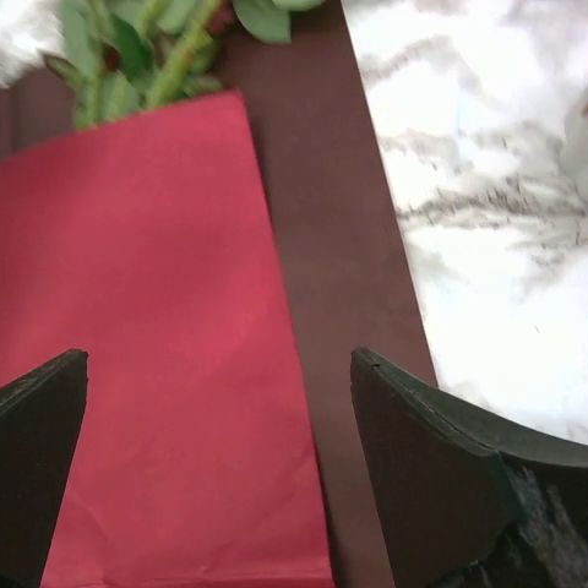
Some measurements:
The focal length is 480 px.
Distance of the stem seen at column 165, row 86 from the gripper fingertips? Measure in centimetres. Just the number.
21.1
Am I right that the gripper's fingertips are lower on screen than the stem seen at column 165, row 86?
yes
